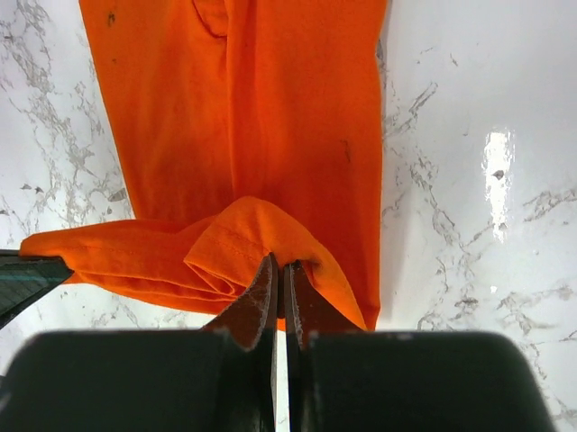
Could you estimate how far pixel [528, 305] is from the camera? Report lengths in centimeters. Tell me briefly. The z-distance from the camera to pixel [528, 305] is 20.2 centimeters.
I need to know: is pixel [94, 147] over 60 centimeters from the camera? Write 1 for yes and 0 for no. 0
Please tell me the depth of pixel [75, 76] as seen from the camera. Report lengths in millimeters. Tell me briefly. In this image, the depth of pixel [75, 76] is roughly 276 millimeters.
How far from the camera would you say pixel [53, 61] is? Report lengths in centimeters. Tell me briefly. Relative to the camera, pixel [53, 61] sits at a depth of 27.9 centimeters.
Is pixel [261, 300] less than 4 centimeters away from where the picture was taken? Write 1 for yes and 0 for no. 0
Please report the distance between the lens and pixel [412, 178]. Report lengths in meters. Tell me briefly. Pixel [412, 178] lies at roughly 0.203 meters from the camera.
